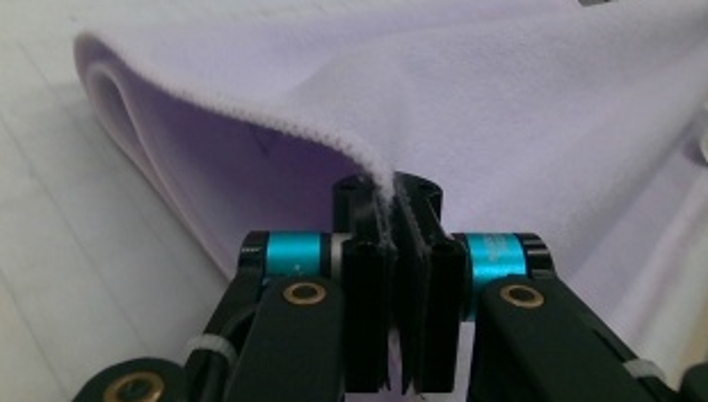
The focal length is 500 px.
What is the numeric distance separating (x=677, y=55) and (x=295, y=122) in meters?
0.29

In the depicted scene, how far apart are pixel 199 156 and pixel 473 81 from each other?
4.62 inches

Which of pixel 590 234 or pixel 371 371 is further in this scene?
pixel 590 234

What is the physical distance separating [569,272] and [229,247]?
0.13 meters

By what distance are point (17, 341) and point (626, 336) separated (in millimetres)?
199

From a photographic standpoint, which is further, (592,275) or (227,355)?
(592,275)

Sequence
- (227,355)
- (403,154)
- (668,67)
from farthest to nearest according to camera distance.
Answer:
(668,67) → (403,154) → (227,355)

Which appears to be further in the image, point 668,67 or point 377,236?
point 668,67

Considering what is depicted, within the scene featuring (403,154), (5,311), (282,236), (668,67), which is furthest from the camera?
(668,67)

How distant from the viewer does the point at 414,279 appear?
0.08 metres

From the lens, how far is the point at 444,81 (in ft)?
0.64

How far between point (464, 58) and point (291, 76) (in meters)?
0.07

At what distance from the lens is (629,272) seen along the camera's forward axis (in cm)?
21.8

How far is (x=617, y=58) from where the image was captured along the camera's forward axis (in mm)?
259

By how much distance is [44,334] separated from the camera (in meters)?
0.12

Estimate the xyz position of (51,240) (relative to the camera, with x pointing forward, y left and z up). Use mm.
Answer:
(136, 86, -11)

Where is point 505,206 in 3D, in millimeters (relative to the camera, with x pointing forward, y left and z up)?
(180, -54, -2)

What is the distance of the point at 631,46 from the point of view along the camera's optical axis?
0.876 ft

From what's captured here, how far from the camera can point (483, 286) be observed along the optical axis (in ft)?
0.27

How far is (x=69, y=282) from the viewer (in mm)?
131

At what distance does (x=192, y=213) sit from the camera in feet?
0.45

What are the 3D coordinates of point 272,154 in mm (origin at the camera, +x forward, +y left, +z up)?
(140, 23, 13)

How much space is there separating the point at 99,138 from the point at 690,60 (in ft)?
1.08
